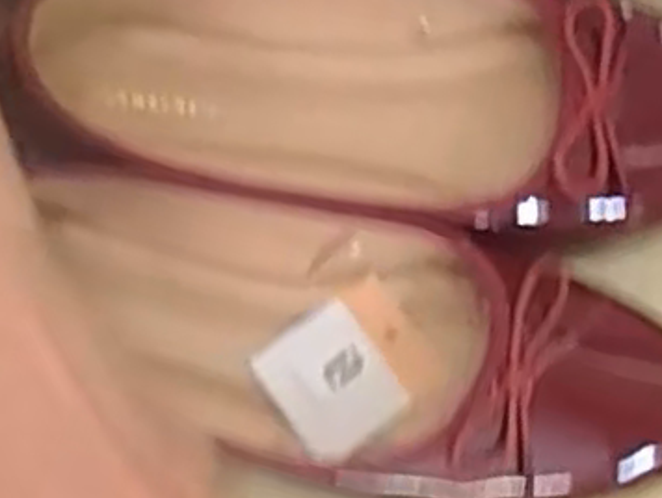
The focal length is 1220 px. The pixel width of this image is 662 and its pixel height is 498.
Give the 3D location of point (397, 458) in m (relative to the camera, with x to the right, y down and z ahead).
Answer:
(0.021, 0.066, 0.380)

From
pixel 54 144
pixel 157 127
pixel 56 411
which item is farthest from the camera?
pixel 157 127

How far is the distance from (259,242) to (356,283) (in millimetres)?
35

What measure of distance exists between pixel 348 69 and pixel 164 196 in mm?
76

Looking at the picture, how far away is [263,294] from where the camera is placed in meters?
0.404

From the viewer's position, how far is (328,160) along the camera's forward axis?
420 millimetres

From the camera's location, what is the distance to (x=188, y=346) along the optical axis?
40.3cm

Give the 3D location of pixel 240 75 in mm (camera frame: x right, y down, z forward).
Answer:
(-31, -59, 419)

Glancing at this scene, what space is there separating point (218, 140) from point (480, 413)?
13.1 centimetres

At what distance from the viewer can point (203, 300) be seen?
0.404 m

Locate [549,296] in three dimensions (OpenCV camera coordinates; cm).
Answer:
(6.8, 1.5, 37.6)

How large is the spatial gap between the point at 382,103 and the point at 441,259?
58mm

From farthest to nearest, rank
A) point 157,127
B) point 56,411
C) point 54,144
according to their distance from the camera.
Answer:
point 157,127, point 54,144, point 56,411

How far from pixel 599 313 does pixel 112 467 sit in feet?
0.597

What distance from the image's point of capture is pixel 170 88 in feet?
1.370

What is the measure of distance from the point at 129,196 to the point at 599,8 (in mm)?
166

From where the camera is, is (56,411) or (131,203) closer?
(56,411)

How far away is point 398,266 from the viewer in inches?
16.07

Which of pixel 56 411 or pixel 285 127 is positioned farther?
pixel 285 127

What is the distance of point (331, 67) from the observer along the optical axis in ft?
1.376

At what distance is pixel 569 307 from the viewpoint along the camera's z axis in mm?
386

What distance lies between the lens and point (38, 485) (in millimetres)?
264

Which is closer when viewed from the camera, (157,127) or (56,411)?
(56,411)
